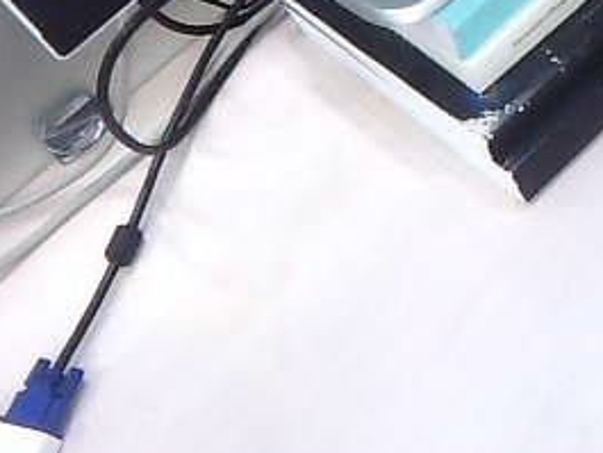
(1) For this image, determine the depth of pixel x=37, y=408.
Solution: 22.4 inches.
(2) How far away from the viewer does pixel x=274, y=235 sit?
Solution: 23.0 inches.
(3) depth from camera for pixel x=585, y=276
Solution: 19.3 inches.
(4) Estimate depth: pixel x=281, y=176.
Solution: 23.8 inches.
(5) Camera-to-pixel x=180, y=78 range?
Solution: 26.6 inches.
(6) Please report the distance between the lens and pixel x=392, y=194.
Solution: 22.2 inches.
